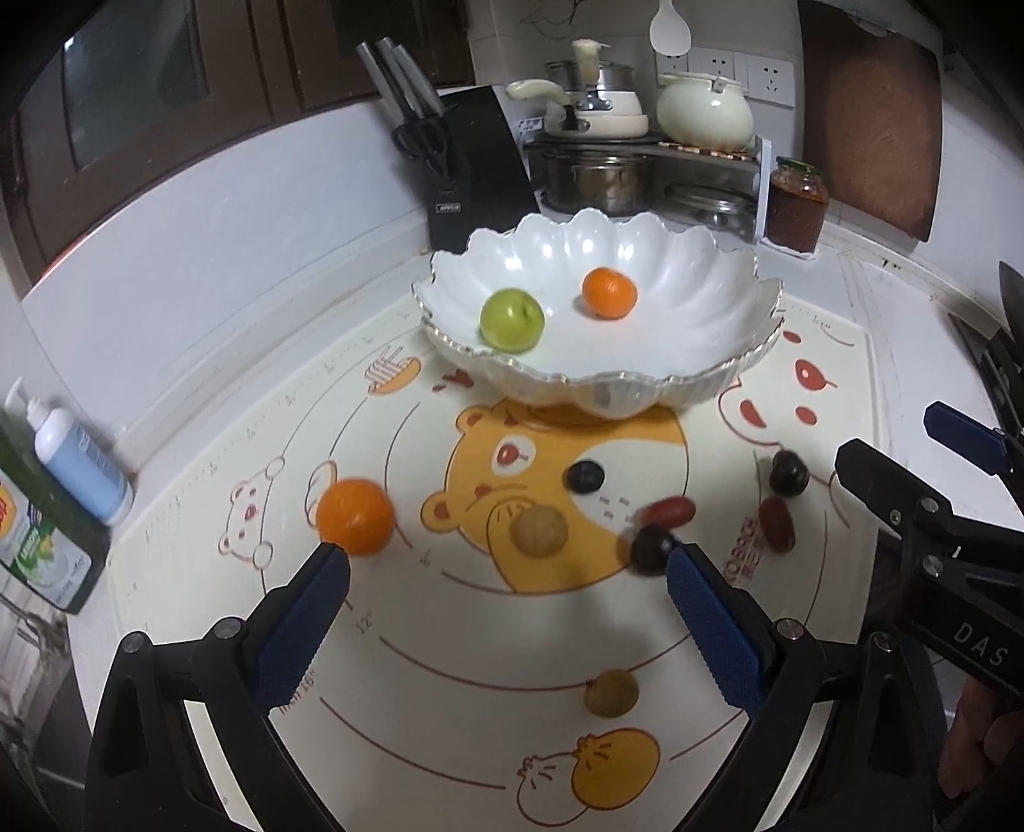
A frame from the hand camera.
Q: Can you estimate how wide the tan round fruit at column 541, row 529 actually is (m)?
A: 0.029m
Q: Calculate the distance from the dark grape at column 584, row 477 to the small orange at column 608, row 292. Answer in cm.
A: 16.9cm
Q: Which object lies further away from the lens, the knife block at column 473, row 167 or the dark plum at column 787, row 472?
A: the knife block
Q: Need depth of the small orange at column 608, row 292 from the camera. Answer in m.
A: 0.300m
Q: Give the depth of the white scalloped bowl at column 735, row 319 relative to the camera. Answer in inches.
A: 10.8in
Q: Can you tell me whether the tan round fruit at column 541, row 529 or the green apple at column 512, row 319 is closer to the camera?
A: the tan round fruit
